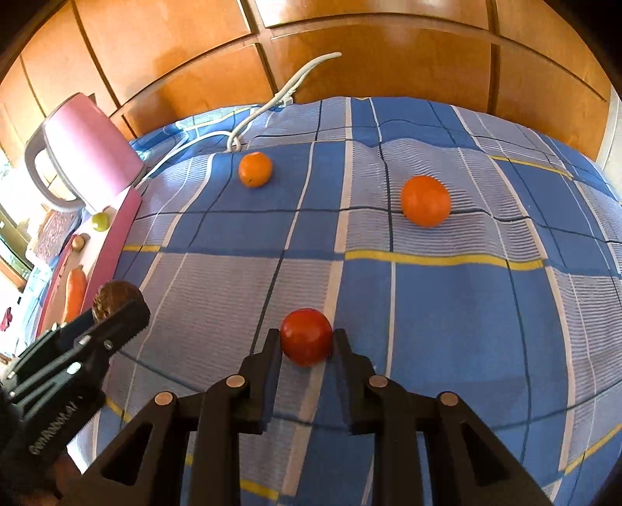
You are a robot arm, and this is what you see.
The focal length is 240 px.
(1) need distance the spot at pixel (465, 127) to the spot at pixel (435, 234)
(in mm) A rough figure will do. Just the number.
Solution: 216
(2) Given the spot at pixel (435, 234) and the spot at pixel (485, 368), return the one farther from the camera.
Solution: spot at pixel (435, 234)
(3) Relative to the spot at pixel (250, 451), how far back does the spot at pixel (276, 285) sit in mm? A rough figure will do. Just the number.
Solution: 60
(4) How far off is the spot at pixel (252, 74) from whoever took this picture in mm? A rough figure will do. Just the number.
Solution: 299
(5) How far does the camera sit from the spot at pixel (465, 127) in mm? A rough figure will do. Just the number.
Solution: 224
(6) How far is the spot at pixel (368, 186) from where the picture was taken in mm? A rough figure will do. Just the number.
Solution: 196
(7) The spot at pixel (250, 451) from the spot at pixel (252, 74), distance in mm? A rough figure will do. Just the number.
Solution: 482
